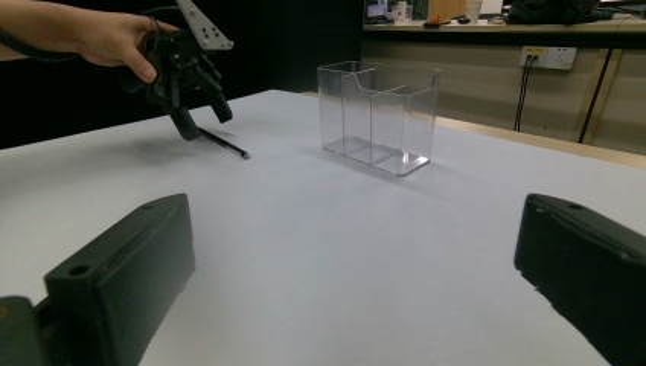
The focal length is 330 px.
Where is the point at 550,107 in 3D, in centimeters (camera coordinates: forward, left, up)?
(129.0, -89.6, 29.4)

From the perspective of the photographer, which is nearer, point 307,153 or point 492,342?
point 492,342

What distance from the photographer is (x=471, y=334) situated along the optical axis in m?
0.18

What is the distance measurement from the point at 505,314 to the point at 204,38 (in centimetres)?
41.4

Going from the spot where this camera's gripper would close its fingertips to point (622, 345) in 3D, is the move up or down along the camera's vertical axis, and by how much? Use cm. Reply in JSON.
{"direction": "down", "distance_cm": 2.4}

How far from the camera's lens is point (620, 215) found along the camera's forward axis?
26.1cm

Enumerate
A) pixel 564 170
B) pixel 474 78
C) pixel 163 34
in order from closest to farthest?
pixel 564 170, pixel 163 34, pixel 474 78

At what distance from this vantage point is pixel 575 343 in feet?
0.56

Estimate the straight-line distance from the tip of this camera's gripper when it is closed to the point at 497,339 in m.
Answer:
0.13

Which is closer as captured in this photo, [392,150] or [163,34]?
[392,150]

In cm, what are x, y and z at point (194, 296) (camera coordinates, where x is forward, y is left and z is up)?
(21.7, 8.4, -7.5)

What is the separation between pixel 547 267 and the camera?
78 millimetres

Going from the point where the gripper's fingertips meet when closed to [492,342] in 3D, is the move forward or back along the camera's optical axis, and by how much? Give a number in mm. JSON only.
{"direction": "forward", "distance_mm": 61}

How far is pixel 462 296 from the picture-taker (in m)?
0.20

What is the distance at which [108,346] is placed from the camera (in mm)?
55

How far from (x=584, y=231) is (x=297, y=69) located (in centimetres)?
115.9

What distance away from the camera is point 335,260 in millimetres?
239

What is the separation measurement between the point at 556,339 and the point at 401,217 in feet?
0.43

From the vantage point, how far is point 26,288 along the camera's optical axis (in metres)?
0.23

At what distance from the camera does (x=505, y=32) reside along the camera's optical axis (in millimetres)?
1004

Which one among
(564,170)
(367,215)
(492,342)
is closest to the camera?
(492,342)

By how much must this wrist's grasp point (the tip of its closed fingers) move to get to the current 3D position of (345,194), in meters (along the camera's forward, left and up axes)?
(0.208, -0.013, -0.005)

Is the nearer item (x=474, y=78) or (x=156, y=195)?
(x=156, y=195)

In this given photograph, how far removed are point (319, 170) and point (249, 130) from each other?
0.612 ft

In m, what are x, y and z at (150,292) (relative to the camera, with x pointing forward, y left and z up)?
(0.066, 0.035, -0.022)

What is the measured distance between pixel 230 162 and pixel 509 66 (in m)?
1.34

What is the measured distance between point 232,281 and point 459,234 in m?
0.17
